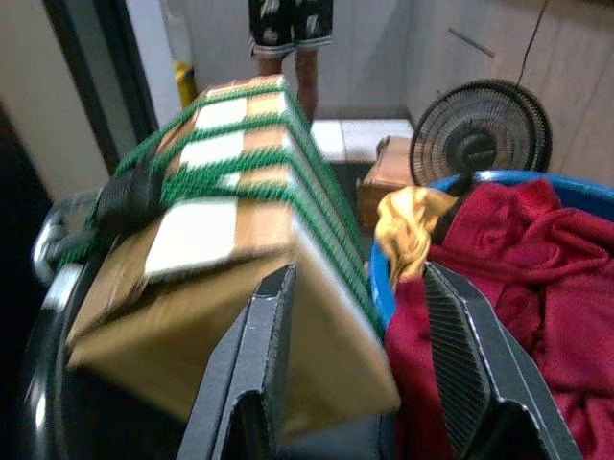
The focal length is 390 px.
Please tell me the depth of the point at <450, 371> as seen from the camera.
0.085 m
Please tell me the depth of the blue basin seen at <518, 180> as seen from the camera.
0.398 m
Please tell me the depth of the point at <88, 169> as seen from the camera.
0.835 m
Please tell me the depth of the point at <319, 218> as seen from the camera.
0.230 m
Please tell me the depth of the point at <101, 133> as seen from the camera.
0.790 m
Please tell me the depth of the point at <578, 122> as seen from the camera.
0.777 m
